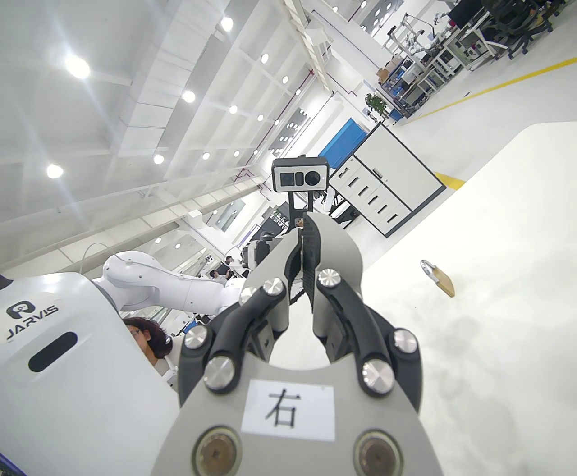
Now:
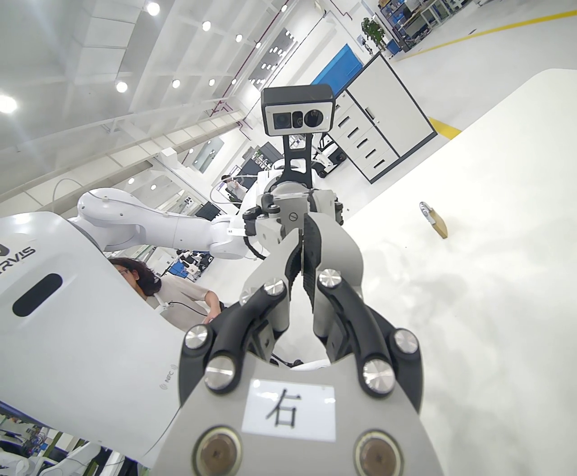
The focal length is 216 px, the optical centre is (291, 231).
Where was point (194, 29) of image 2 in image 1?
[222, 112]
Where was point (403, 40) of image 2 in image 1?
[404, 108]
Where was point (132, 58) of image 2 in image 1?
[169, 137]
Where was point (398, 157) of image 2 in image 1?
[410, 211]
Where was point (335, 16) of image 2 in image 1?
[342, 95]
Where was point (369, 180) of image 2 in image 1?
[384, 234]
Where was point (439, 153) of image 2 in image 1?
[440, 210]
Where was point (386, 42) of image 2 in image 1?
[388, 111]
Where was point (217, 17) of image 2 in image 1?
[242, 102]
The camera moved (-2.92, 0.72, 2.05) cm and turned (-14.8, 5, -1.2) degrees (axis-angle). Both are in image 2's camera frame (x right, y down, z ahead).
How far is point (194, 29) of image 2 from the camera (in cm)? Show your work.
Same point in image 1: (222, 112)
Lens distortion: too large to triangulate
Depth by eye ≈ 374.3 cm
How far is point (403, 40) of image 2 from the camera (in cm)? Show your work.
Same point in image 1: (404, 108)
Lens distortion: too large to triangulate
Depth by eye ≈ 488.6 cm
